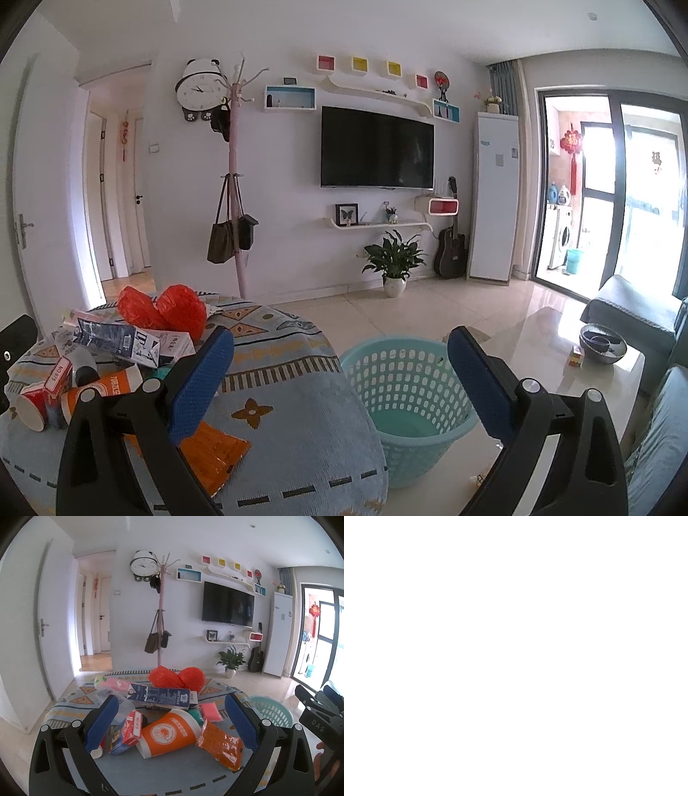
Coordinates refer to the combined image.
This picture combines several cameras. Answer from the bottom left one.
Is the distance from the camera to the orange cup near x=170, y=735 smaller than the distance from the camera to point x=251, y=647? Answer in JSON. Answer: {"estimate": true}
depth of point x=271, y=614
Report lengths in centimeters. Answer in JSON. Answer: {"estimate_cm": 204.1}
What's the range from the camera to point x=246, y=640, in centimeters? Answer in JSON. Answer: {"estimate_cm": 216.0}
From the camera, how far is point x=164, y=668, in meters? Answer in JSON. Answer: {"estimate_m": 0.334}
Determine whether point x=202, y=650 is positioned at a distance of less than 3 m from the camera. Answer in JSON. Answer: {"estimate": true}
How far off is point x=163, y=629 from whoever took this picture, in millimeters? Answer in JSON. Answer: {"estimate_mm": 1633}
